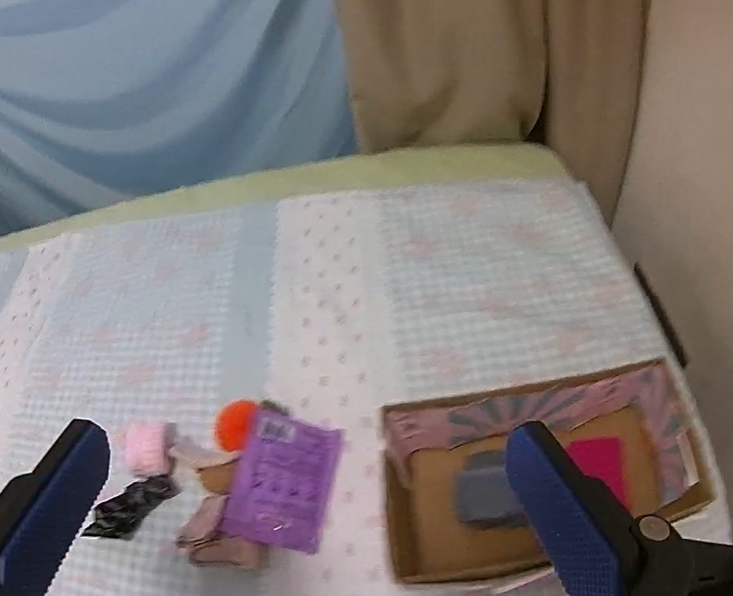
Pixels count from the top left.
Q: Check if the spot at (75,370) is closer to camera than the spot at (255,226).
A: yep
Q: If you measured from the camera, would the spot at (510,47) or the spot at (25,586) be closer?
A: spot at (25,586)
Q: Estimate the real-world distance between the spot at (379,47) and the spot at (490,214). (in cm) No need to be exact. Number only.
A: 35
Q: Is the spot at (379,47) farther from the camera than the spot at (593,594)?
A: yep
